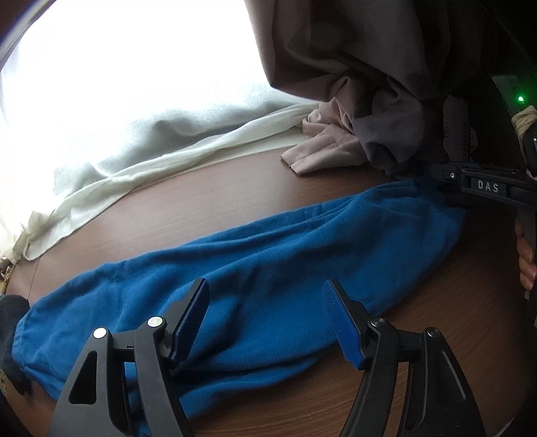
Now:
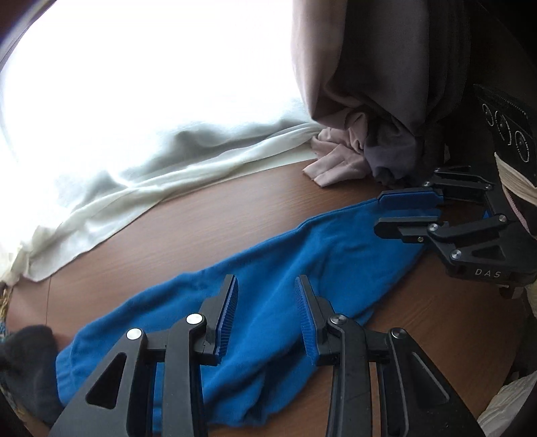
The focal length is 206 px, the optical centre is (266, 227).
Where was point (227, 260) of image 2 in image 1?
[147, 253]
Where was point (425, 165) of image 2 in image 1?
[443, 148]
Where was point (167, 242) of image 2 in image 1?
[121, 231]
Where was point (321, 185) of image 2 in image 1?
[297, 172]
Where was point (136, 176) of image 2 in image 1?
[114, 166]
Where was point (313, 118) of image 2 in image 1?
[274, 85]
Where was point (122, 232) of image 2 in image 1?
[94, 220]
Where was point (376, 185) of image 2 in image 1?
[378, 174]
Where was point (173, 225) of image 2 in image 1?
[131, 215]
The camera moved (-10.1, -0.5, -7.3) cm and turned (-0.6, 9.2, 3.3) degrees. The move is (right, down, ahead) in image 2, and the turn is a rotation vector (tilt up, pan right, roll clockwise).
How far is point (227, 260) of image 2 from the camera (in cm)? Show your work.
Same point in image 1: (147, 253)
Lens distortion: too large to triangulate
Depth by eye ≈ 23.7 cm
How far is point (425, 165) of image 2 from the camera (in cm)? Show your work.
Same point in image 1: (443, 148)
Lens distortion: too large to triangulate
Depth by eye ≈ 28.4 cm
